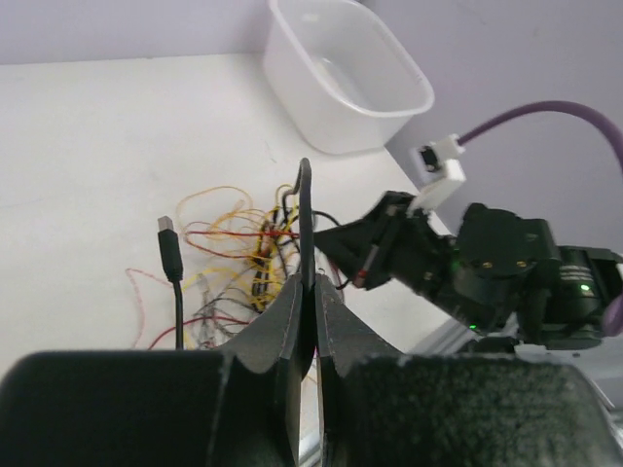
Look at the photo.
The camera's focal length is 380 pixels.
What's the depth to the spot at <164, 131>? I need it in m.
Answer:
~0.658 meters
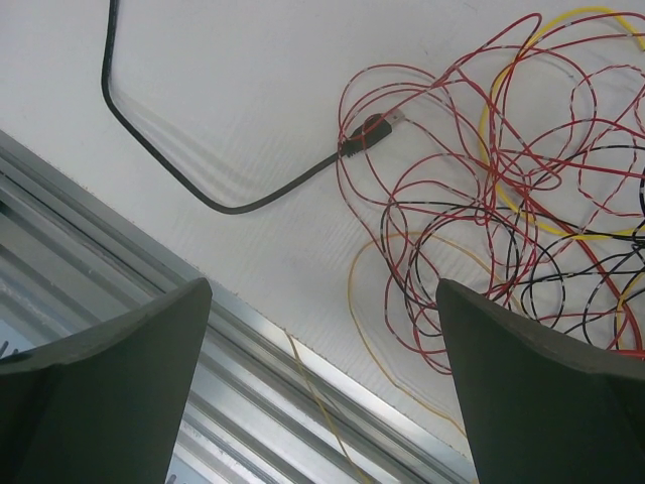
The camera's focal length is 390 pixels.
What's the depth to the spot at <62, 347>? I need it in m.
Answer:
~0.083 meters
